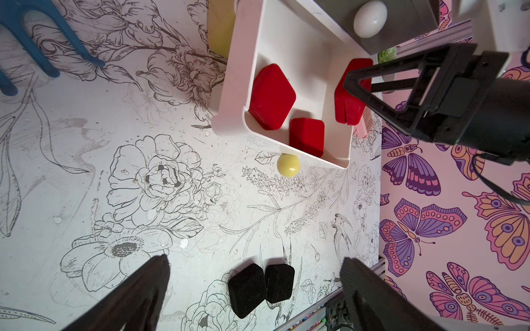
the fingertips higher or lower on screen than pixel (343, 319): higher
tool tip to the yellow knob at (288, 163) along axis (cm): 13.7
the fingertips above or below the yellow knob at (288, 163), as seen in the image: below
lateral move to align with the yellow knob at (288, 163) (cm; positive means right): 3.8
